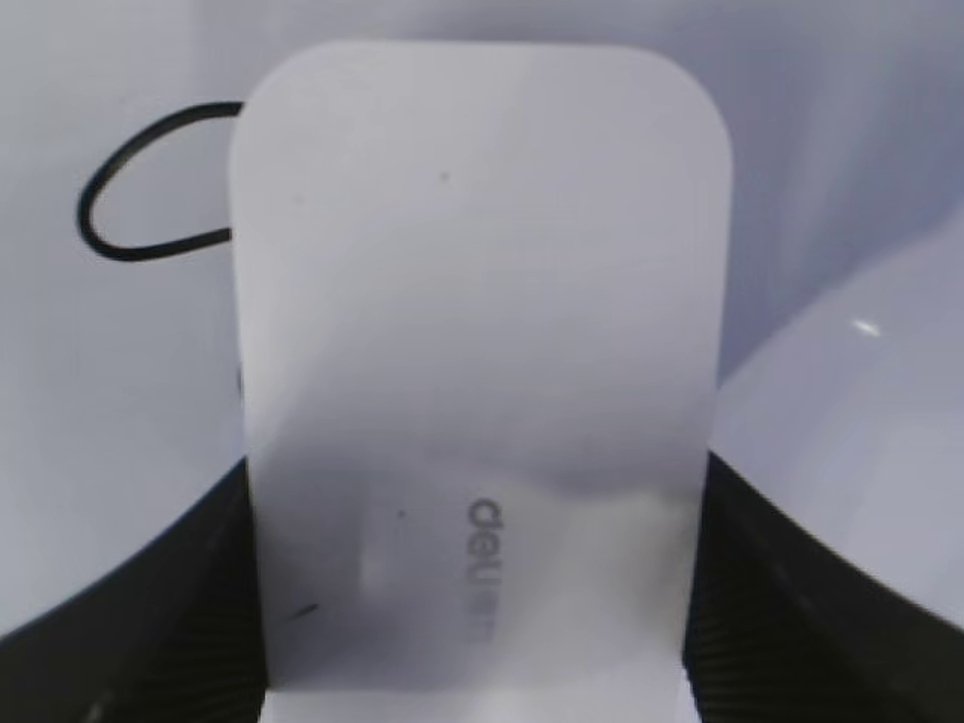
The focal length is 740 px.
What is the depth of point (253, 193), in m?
0.09
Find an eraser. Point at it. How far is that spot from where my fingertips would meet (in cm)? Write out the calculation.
Where the fingertips would meet: at (478, 488), depth ≈ 12.1 cm
Eraser: at (475, 302), depth ≈ 9.1 cm
Ahead = object depth - fingertip depth = 9.1 - 12.1 = -3.0 cm
Right of the fingertips ≈ 0.0 cm
Down from the fingertips ≈ -2.9 cm
Total distance = sqrt(ahead^2 + right^2 + down^2) = sqrt((-3.0)^2 + 0.0^2 + (-2.9)^2) = 4.2 cm
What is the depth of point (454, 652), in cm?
10.4
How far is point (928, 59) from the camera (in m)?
0.12
